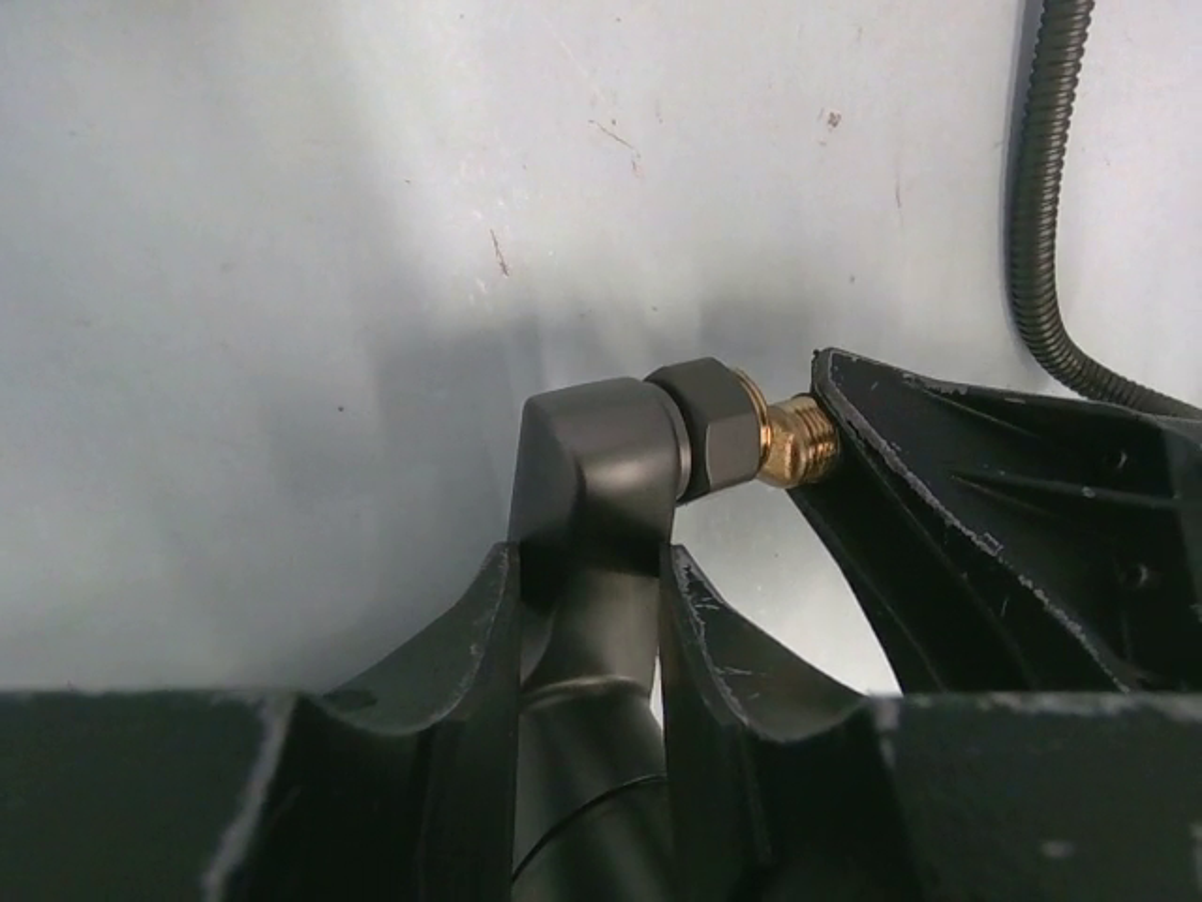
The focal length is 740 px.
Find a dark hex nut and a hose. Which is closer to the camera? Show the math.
Dark hex nut: pixel (716, 404), depth ~ 14.0 cm
Hose: pixel (1112, 384), depth ~ 29.3 cm
Depths: 14.0 < 29.3
Closer: dark hex nut
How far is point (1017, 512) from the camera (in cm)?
15.5
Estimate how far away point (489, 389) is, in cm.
17.4
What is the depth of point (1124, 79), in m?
0.26
